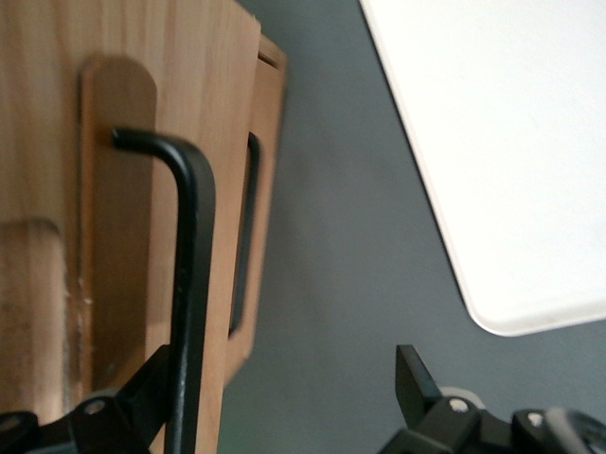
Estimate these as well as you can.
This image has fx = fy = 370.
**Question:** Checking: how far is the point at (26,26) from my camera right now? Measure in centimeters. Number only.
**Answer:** 10.3

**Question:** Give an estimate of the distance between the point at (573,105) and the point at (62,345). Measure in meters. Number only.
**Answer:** 0.400

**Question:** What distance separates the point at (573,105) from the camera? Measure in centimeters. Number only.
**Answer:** 31.6

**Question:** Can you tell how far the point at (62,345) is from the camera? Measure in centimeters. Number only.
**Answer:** 12.9

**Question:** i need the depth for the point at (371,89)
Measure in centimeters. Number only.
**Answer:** 36.0

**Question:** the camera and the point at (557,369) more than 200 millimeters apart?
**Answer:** yes

